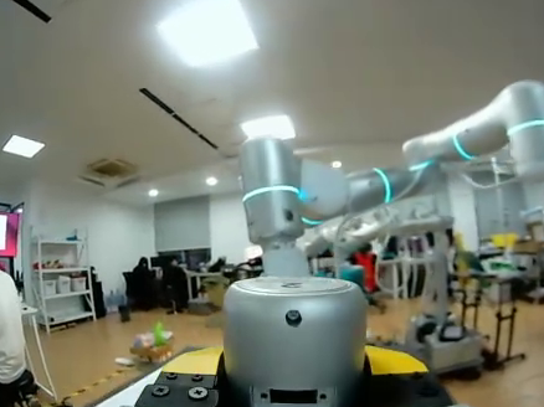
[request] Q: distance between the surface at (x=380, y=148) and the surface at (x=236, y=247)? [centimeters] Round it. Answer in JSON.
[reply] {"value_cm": 328}
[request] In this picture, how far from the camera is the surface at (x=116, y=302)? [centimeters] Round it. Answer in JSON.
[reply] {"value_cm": 445}
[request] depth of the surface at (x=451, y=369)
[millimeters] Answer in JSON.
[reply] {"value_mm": 1253}
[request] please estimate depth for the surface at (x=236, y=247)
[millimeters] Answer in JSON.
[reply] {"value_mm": 5204}
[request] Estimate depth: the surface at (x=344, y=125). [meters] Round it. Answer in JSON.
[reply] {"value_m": 3.30}
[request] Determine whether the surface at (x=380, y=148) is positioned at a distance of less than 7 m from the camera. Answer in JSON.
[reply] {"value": true}
